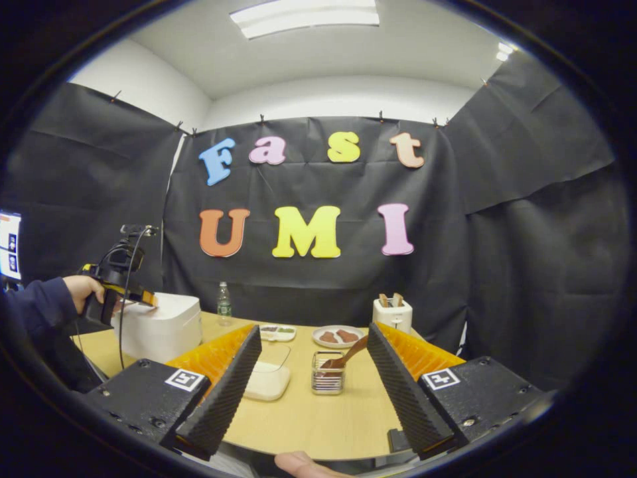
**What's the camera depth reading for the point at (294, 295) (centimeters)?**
104.2 cm.

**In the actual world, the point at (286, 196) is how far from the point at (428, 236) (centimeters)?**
83.0 cm.

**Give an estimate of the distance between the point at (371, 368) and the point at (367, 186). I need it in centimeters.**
98.8 cm.

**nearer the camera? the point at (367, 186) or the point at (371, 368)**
The point at (371, 368).

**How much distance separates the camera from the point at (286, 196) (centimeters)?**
116.1 cm.

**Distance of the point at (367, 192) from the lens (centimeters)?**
111.3 cm.

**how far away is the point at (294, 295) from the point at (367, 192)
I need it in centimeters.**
73.8 cm.

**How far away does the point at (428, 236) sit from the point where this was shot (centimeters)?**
104.1 cm.

